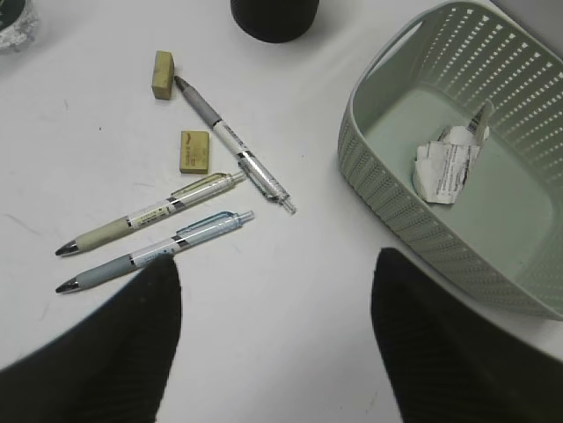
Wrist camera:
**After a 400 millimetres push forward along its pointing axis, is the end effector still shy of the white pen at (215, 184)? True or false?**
False

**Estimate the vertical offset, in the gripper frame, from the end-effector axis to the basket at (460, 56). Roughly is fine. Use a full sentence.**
In gripper coordinates, the vertical correction needed to align with the basket at (460, 56) is 3 centimetres up.

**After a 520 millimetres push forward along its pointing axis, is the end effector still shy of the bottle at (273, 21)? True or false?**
False

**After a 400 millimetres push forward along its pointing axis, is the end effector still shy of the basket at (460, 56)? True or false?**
False

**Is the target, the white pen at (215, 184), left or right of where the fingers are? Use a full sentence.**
In the photo, the white pen at (215, 184) is found to the left of the gripper.

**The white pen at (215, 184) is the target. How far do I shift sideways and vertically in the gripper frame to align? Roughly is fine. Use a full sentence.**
The in-plane displacement from the gripper axis to the white pen at (215, 184) amounts to 4 centimetres left and 6 centimetres down.

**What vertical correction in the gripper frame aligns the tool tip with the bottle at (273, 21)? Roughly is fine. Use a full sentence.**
For the arm to point straight at the bottle at (273, 21), its up/down shift in the gripper's own frame is 5 centimetres up.

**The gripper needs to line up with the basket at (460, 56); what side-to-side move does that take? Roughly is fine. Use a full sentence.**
For the fingers to line up with the basket at (460, 56), the hand should shift 15 centimetres right.

